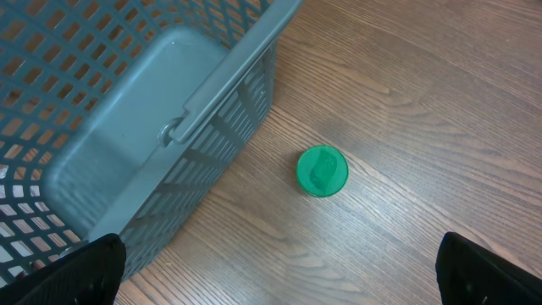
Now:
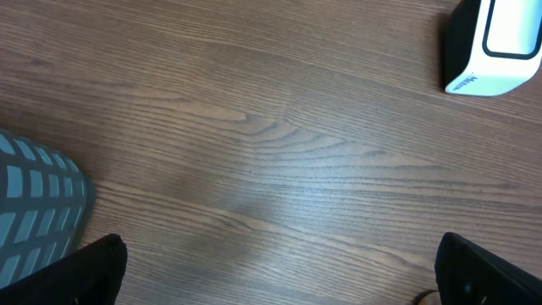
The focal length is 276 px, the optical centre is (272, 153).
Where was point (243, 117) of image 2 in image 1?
[387, 91]
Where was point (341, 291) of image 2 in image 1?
[425, 248]
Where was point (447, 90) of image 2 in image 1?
out of view
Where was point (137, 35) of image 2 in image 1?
[325, 11]
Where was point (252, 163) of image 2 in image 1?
[383, 127]
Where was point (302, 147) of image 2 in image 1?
[428, 128]
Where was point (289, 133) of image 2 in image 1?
[420, 114]
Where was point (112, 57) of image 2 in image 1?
[303, 22]
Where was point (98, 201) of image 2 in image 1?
[266, 117]
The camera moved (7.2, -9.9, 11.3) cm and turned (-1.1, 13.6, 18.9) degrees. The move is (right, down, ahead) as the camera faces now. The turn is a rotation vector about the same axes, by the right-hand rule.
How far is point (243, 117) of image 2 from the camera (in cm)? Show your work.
Same point in image 1: (387, 91)
Lens distortion: small
Corrected for the turn = (387, 91) rotated by (1.1, -13.6, -18.9) degrees = (292, 67)
Parallax in y = 67 - 117 = -50 px
Pixels from centre = 67 - 153 = -86 px
Depth = (focal length * move down - pixels from centre * move ahead) / parallax = (276 * (-9.9) - (-86) * 11.3) / (-50) = (-2732.4 - (-971.8)) / (-50) = -1760.6 / (-50) = 35.2 cm
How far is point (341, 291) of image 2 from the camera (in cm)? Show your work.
Same point in image 1: (425, 248)
Lens distortion: small
Corrected for the turn = (425, 248) rotated by (1.1, -13.6, -18.9) degrees = (367, 194)
Parallax in y = 194 - 291 = -97 px
Pixels from centre = 194 - 153 = 41 px
Depth = (focal length * move down - pixels from centre * move ahead) / parallax = (276 * (-9.9) - 41 * 11.3) / (-97) = (-2732.4 - 463.3) / (-97) = -3195.7 / (-97) = 32.9 cm
